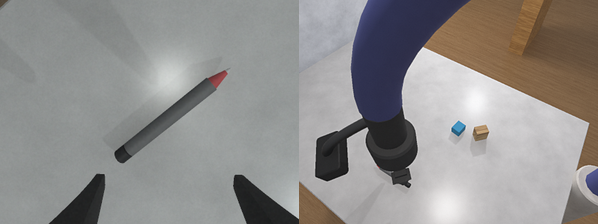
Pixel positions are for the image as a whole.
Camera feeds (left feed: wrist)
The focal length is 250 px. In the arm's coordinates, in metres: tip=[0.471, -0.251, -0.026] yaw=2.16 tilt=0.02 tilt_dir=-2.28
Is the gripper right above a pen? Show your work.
Pen: pixel (170, 116)
Spot straight below the gripper: (165, 144)
Gap right in the picture ≈ 0.002 m
Gap up in the picture ≈ 0.024 m
Picture right, in the arm's axes = (cos(yaw), sin(yaw)) = (cos(2.16), sin(2.16)) = (-0.556, 0.831)
Picture up, in the arm's axes = (-sin(yaw), cos(yaw)) = (-0.831, -0.556)
Move = gap right × picture right + gap up × picture up = 0.002 × (-0.556, 0.831) + 0.024 × (-0.831, -0.556) = (-0.021, -0.012) m
New position = tip + move = (0.471, -0.251) + (-0.021, -0.012) = (0.450, -0.263) m
Length of the move = √((-0.021)² + (-0.012)²) = 0.024 m
Lined up (within 0.02 m)? 0.024 ≥ 0.02, so no
